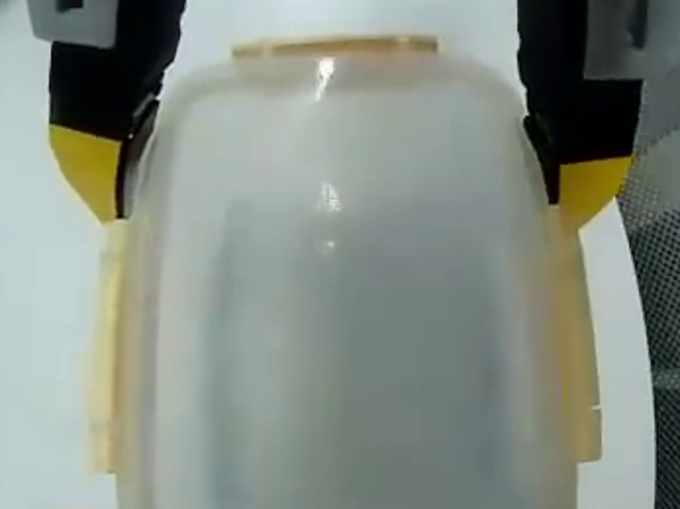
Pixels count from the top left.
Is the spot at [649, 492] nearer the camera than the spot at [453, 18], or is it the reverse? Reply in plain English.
That's the spot at [649, 492].

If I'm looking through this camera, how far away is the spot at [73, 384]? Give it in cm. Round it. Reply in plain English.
It's 16 cm away.

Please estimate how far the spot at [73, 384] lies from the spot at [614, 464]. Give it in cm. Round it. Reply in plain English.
I get 25 cm.

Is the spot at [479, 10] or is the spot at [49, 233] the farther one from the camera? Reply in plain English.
Probably the spot at [479, 10].

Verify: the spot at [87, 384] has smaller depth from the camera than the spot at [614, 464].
no

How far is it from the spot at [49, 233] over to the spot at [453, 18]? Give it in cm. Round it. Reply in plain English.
Just about 27 cm.

